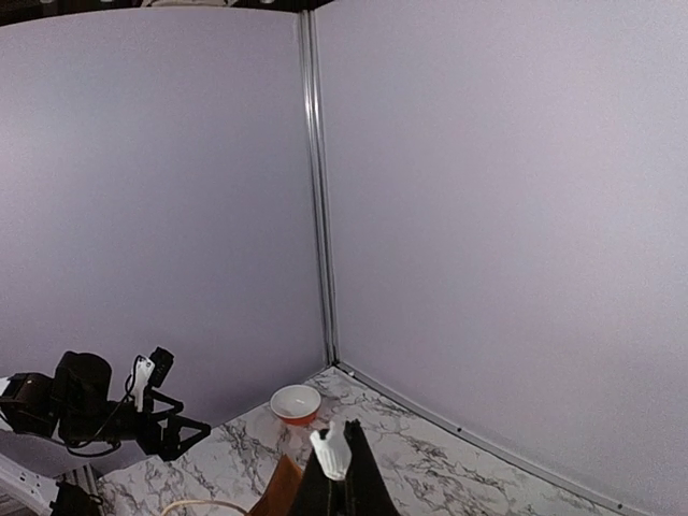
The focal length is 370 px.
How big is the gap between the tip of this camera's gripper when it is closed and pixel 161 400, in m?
0.527

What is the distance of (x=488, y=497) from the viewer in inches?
21.86

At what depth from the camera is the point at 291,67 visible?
0.810m

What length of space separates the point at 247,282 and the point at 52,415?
0.557 m

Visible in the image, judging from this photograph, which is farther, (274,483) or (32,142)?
(32,142)

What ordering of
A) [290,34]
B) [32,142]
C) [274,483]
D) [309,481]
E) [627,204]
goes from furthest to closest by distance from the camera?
1. [290,34]
2. [32,142]
3. [627,204]
4. [274,483]
5. [309,481]

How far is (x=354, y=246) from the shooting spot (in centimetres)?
89.5

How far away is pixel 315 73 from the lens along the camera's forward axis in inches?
32.65

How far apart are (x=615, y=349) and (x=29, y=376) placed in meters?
0.857

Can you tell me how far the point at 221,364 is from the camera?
84.7cm

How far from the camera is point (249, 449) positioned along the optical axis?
2.381 ft

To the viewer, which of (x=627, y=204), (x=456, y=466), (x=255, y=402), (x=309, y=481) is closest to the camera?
(x=309, y=481)

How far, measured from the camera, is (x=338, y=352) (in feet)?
3.467

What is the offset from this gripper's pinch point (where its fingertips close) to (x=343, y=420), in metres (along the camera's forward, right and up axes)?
(0.716, 0.018, -0.336)

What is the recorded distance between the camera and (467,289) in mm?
672

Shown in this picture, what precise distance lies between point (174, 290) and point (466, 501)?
724 millimetres

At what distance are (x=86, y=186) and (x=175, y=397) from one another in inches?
20.17

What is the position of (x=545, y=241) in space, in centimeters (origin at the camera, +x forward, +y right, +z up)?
(52.9, 33.7, 2.1)

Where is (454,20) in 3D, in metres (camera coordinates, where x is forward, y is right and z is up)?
(0.536, 0.207, 0.407)

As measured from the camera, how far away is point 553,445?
1.887ft

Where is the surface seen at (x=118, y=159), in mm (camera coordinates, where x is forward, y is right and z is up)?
(611, -414, 182)

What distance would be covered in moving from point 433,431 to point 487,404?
0.141m

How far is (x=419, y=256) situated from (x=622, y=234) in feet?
1.323

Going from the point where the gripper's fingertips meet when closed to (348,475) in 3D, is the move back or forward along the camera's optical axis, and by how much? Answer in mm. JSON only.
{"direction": "back", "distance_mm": 24}

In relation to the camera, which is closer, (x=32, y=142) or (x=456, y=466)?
(x=32, y=142)

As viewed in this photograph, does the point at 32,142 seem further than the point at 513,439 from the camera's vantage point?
No

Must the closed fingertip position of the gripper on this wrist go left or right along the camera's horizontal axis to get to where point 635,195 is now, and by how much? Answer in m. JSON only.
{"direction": "right", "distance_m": 0.421}
